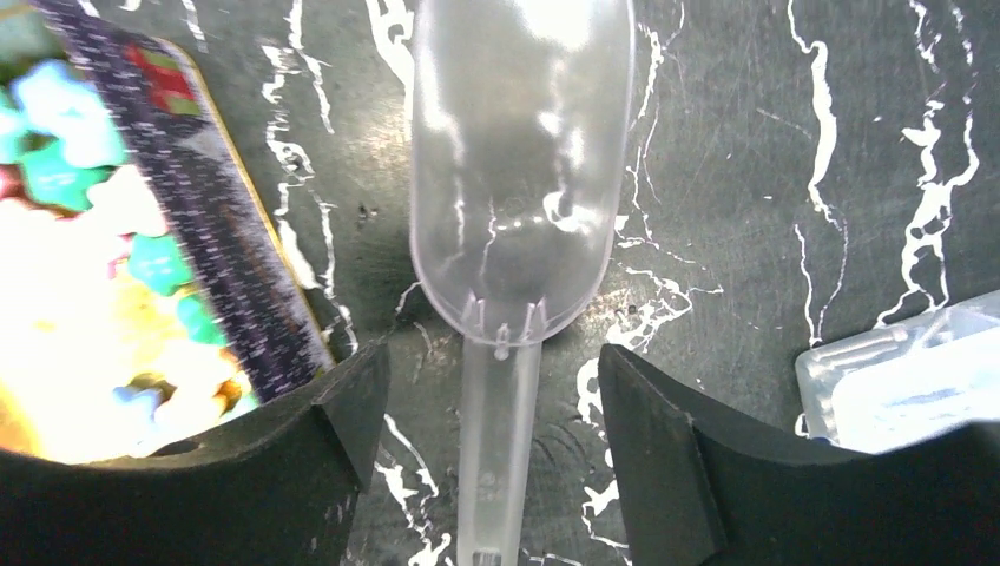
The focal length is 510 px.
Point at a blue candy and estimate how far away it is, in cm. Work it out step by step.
Position in the image: (67, 114)
Endpoints: (38, 64), (95, 167)
Size in pixels = sqrt((95 - 38)^2 + (167 - 64)^2) = 118 px
Real size: about 3.4 cm
Distance from the camera = focal length * real size / size in pixels = 510 * 3.4 / 118 = 14.7 cm
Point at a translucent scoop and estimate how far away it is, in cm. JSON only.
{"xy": [522, 93], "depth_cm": 16.7}
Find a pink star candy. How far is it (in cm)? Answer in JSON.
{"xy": [126, 206], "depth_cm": 16.5}
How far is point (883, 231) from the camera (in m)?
0.194
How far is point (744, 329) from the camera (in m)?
0.202
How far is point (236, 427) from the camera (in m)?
0.087
